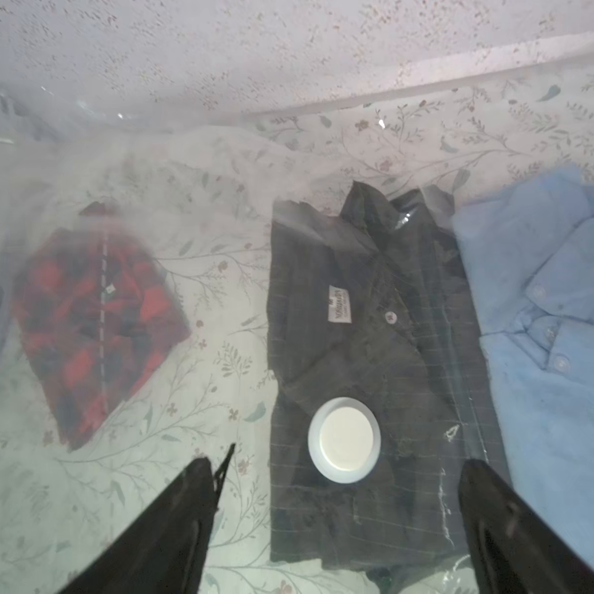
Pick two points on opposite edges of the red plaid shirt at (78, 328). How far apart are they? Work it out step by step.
Real size ≈ 22.4 cm
Edge pixels: (35, 372), (150, 257)
Size in the image = √((150 - 35)² + (372 - 257)²) = 163 px
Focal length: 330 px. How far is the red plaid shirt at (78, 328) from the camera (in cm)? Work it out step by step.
Distance from the camera = focal length · real size / size in the image = 330 · 22.4 / 163 = 45.3 cm
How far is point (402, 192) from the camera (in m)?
0.39
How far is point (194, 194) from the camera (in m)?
0.51
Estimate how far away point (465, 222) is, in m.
0.35
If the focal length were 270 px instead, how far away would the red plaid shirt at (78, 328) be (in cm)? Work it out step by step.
Distance from the camera = focal length · real size / size in the image = 270 · 22.4 / 163 = 37.1 cm
